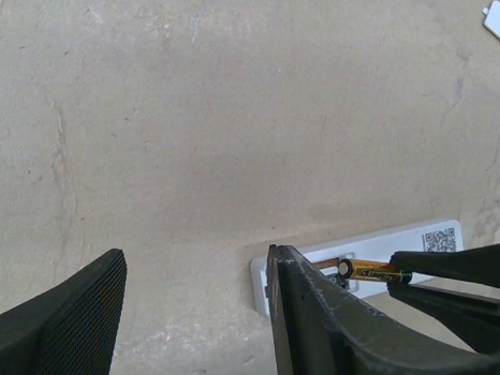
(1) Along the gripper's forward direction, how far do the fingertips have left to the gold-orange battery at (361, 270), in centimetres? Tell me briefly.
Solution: The approach depth from the fingertips to the gold-orange battery at (361, 270) is about 4.4cm.
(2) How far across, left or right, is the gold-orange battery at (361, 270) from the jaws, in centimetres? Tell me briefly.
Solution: The side-to-side move that centers the gripper on the gold-orange battery at (361, 270) is 7.9cm right.
